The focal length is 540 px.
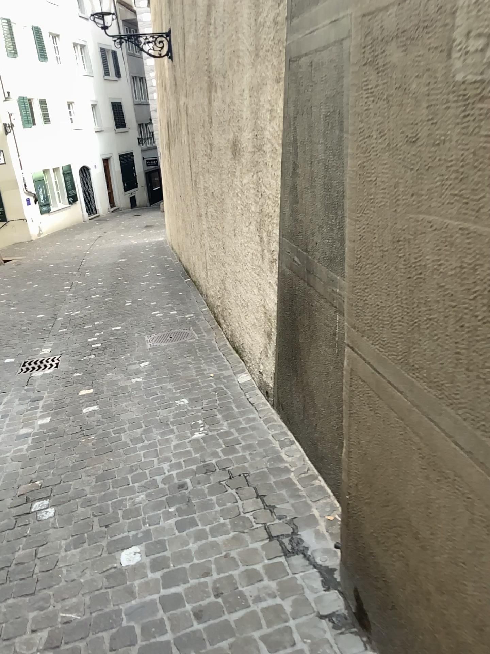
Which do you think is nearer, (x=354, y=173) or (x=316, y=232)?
(x=354, y=173)

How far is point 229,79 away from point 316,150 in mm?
2173

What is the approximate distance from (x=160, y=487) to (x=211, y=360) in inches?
79.4

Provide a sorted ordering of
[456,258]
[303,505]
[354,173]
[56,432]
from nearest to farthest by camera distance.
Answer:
1. [456,258]
2. [354,173]
3. [303,505]
4. [56,432]

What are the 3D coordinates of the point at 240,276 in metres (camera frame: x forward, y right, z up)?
(4.03, -0.03, 0.33)

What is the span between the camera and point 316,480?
2.61m

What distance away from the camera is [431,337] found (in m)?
1.11

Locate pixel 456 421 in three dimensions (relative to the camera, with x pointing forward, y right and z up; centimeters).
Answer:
(106, 42, -20)

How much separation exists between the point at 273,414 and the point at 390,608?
6.30ft

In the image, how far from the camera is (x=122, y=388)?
4.27 meters

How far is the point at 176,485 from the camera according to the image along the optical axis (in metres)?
2.77

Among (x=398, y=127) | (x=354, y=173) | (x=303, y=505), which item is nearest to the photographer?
(x=398, y=127)

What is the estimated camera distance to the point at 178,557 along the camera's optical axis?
2.23 metres

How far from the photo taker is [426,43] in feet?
3.32

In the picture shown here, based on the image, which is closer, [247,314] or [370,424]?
[370,424]

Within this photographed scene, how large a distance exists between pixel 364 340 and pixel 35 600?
5.44 ft

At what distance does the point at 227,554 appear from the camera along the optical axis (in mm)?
2209

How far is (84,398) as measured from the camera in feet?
13.7

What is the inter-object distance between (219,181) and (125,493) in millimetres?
2846

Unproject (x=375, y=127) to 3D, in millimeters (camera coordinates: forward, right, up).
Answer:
(1251, 303, 443)

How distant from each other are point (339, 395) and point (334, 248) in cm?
62

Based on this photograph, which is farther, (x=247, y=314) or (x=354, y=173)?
(x=247, y=314)

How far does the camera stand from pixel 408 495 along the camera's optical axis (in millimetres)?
1327
